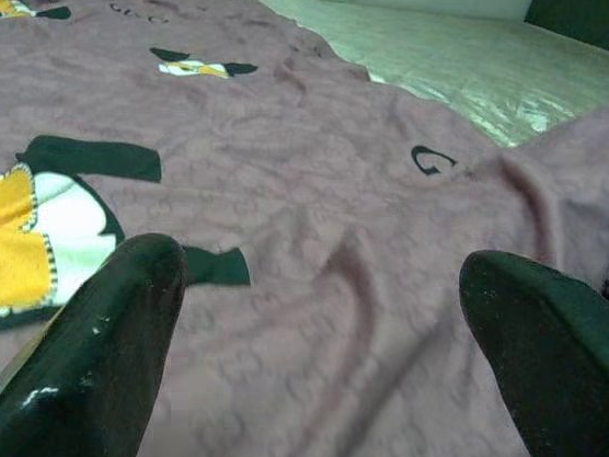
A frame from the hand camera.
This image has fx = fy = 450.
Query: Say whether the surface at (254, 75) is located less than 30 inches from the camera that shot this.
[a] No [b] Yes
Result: b
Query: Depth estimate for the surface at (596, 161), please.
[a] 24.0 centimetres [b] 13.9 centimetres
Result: a
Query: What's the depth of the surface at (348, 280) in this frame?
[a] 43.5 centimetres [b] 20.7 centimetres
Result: b
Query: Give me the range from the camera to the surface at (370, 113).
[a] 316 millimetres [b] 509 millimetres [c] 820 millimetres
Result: b
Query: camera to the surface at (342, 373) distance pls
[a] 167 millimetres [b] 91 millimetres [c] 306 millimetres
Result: a
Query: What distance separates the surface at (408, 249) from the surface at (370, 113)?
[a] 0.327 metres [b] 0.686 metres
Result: a
